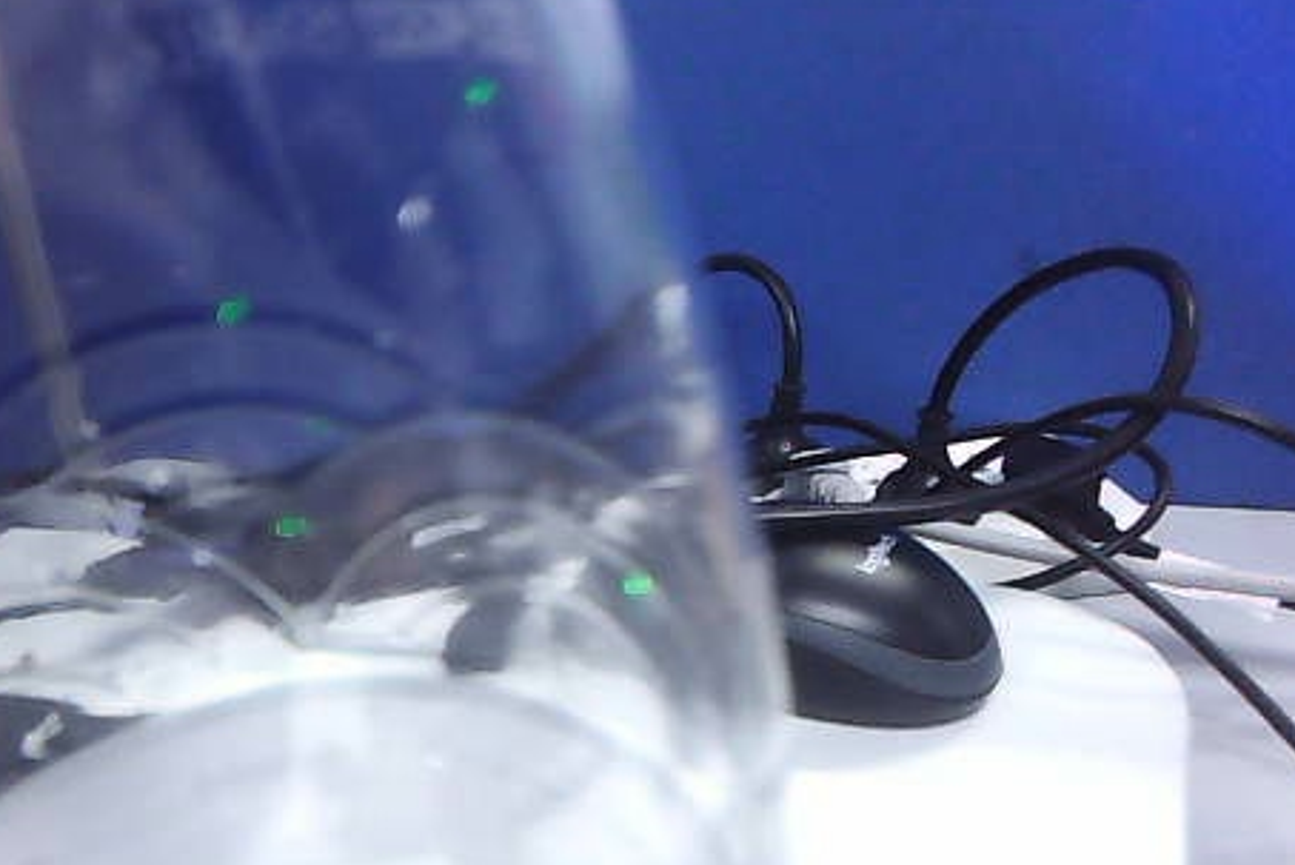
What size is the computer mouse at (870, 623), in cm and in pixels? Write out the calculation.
Physical size ≈ 4.3 cm
Opposite edges: (789, 636), (984, 606)
Size in the image = sqrt((984 - 789)^2 + (636 - 606)^2) = 197 px
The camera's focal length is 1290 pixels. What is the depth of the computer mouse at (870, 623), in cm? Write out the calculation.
Depth = focal length * physical size / size in the image = 1290 * 4.3 / 197 = 28.2 cm
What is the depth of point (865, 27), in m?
0.45
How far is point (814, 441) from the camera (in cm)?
43.9
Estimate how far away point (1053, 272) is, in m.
0.38
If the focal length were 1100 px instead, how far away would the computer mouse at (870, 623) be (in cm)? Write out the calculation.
Depth = focal length * physical size / size in the image = 1100 * 4.3 / 197 = 24.0 cm
